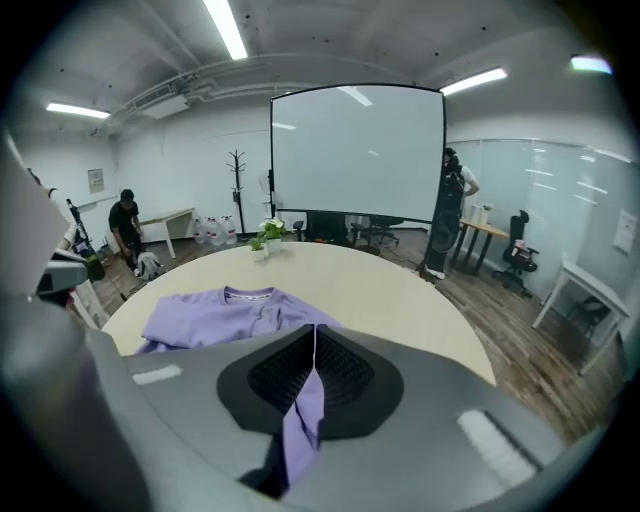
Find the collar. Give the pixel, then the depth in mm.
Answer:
[250,293], 373 mm

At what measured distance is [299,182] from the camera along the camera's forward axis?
1044mm

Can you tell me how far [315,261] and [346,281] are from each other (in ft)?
0.533

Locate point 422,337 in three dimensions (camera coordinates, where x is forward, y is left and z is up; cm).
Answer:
(25.5, -22.1, -18.0)

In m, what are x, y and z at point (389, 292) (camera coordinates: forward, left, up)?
(0.399, -0.206, -0.116)

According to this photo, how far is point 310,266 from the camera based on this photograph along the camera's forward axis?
536 mm

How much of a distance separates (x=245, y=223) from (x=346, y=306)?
3058mm

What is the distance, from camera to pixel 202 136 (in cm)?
213.1

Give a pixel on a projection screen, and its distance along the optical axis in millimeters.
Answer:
(357, 165), 882 millimeters

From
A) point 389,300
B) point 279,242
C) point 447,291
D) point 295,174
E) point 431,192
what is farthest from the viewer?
point 447,291

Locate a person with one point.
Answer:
(126, 231)

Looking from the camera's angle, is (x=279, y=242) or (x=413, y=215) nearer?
(x=279, y=242)

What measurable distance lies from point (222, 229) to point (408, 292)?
3.191 metres

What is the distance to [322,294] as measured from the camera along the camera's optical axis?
0.397 m

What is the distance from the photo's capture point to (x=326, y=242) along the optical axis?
1575 millimetres

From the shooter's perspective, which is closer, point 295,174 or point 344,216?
point 295,174

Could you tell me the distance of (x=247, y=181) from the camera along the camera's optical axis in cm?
261.1

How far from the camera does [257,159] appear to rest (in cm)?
250.1

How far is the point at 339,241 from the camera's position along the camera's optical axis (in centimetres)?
158.2

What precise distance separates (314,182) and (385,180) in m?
0.479
